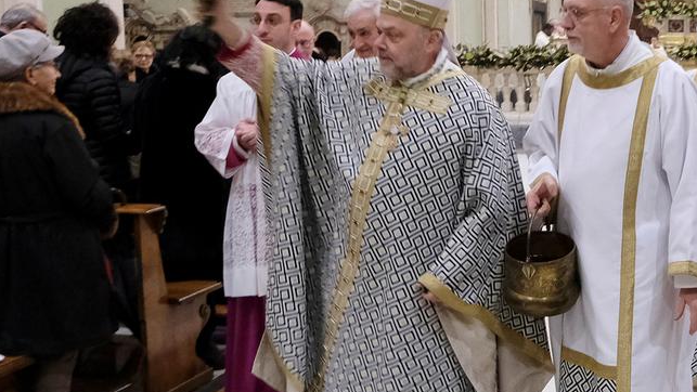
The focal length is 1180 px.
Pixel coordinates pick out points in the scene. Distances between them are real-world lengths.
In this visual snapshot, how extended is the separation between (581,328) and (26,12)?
10.3 ft

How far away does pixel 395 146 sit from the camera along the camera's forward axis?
3444mm

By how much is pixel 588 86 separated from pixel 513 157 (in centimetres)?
29

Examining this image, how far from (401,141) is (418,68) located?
0.23 metres

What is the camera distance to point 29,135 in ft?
13.3

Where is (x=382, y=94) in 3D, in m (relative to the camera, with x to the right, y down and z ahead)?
(0.10, -0.30, 3.53)

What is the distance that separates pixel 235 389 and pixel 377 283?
1395 mm

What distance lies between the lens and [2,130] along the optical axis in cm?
403

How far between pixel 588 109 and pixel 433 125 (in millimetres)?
445

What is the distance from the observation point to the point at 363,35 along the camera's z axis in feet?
14.3

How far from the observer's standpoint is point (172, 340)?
5261mm

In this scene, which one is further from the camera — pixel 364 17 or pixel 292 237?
pixel 364 17

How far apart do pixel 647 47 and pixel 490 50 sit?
571 inches

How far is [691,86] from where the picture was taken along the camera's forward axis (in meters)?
3.36

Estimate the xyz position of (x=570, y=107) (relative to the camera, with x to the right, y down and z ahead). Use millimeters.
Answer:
(649, -257, 3493)

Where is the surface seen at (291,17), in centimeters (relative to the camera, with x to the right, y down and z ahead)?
(-23, -70, 470)

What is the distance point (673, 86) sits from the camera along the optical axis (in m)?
3.30

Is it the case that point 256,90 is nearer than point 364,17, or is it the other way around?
point 256,90

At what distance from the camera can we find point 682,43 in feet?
62.3

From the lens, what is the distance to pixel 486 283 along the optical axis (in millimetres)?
3411
